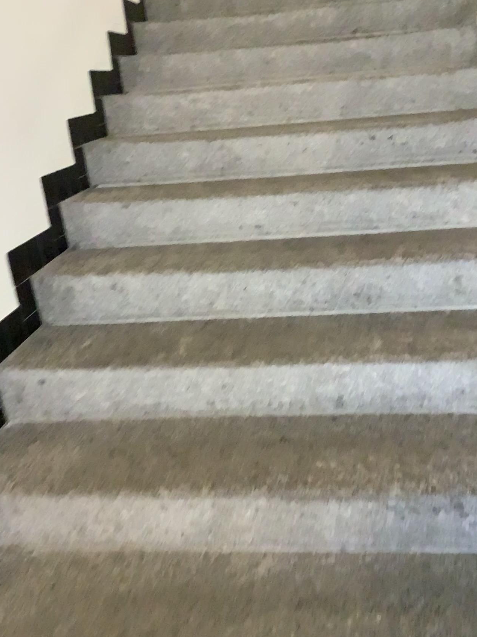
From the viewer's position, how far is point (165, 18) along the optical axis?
2994 millimetres

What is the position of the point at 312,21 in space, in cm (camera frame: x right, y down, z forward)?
(35, -140, 284)

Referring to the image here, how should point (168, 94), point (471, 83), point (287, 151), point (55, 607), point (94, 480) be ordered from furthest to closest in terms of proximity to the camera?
1. point (168, 94)
2. point (471, 83)
3. point (287, 151)
4. point (94, 480)
5. point (55, 607)

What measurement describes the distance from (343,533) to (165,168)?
1456 millimetres

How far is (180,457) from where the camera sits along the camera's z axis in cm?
136

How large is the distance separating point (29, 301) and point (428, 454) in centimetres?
116

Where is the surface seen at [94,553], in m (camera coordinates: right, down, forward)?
(-0.31, 0.51, 1.30)

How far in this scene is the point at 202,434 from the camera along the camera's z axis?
144 cm

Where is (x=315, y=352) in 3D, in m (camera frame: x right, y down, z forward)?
(0.19, 0.09, 1.50)

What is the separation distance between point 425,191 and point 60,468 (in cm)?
135

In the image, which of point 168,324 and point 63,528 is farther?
point 168,324

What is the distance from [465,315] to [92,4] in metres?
1.87

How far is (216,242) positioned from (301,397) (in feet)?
2.21

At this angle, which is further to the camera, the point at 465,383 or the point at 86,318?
the point at 86,318

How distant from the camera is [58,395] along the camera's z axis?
5.11 ft

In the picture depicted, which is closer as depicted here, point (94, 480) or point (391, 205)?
point (94, 480)

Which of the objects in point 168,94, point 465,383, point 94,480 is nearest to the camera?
point 94,480

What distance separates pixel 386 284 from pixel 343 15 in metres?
1.78

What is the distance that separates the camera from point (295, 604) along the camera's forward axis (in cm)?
114

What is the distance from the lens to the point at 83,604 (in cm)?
118

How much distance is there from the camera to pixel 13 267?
5.43 ft

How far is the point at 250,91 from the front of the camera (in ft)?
8.05

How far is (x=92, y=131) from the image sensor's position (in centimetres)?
226
